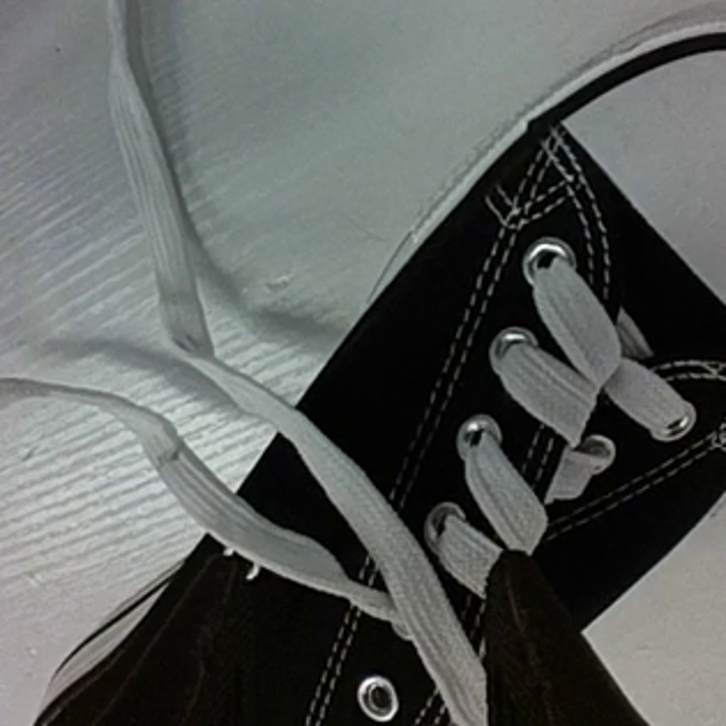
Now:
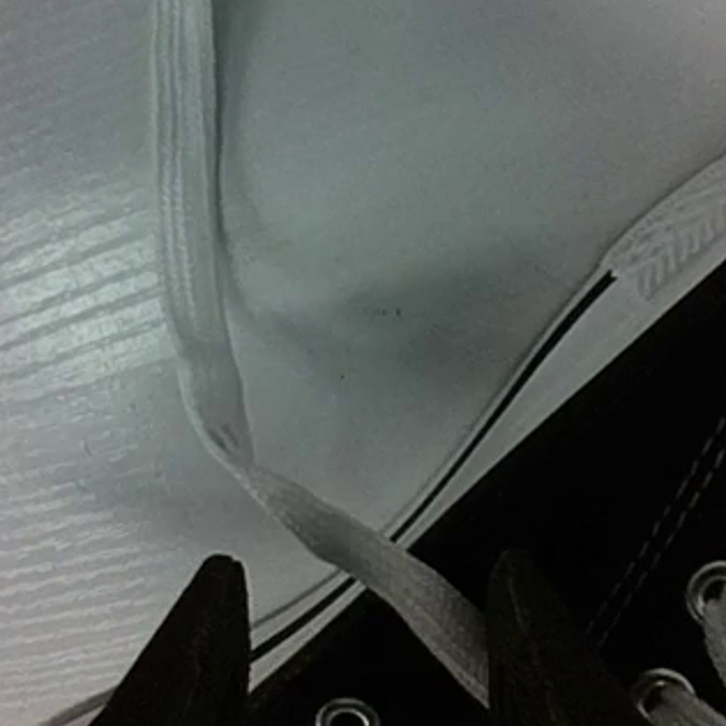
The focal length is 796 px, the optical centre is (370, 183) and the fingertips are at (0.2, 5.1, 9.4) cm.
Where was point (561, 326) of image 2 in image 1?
[390, 274]
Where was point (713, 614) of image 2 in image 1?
[472, 454]
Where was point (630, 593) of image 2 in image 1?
[423, 448]
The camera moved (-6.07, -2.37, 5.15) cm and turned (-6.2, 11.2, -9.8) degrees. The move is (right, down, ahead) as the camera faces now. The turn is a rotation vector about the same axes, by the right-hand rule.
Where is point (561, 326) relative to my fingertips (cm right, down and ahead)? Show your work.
In image 1: (390, 274)
Lens distortion: small
With the camera's turn undone = (390, 274) rotated by (6.2, -11.2, 9.8) degrees = (225, 177)
Parallax in x = 225 − 561 = -336 px
Pixels from centre = 225 − 370 = -145 px
Depth = (focal length × move right − pixels from centre × move ahead) ÷ parallax = (796 × (-6.07) − (-145) × 5.15) ÷ (-336) = (-4831.72 − (-746.75)) ÷ (-336) = -4084.97 ÷ (-336) = 12.2 cm
Right of the camera = (x − centre x) × depth ÷ focal length = (561 − 370) × 12.2 ÷ 796 = 2.9 cm
Down from the camera = (y − centre y) × depth ÷ focal length = (326 − 183) × 12.2 ÷ 796 = 2.2 cm
From the fingertips = (right, down, depth) − fingertips = (2.9, 2.2, 12.2) − (0.2, 5.1, 9.4) = (2.7, -2.9, 2.8) cm
Would the fingertips close on that exact spot? no
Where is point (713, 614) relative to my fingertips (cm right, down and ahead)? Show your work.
In image 1: (472, 454)
Lens distortion: too large to triangulate
Depth ≈ 8.7 cm
Right of the camera ≈ 4.5 cm
Down from the camera ≈ 5.7 cm
From the fingertips = (right, down, depth) − fingertips = (4.5, 5.7, 8.7) − (0.2, 5.1, 9.4) = (4.3, 0.6, -0.7) cm
Would the fingertips close on that exact spot? maybe
